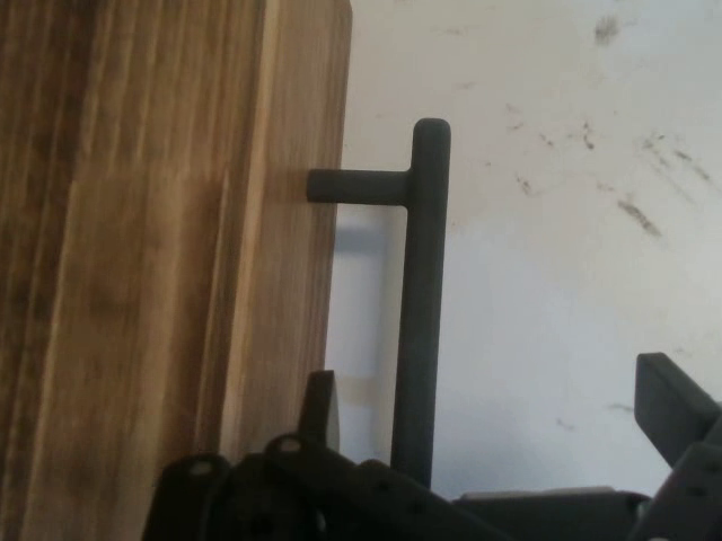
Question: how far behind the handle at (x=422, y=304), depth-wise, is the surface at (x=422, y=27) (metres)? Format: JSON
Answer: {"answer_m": 0.095}

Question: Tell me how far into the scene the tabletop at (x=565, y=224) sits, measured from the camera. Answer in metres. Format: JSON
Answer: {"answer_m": 0.318}

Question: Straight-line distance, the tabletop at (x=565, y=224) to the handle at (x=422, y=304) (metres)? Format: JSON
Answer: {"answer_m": 0.104}

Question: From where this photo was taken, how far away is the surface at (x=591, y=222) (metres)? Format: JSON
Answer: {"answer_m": 0.316}

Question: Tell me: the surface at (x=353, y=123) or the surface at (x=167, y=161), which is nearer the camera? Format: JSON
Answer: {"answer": "surface at (x=167, y=161)"}

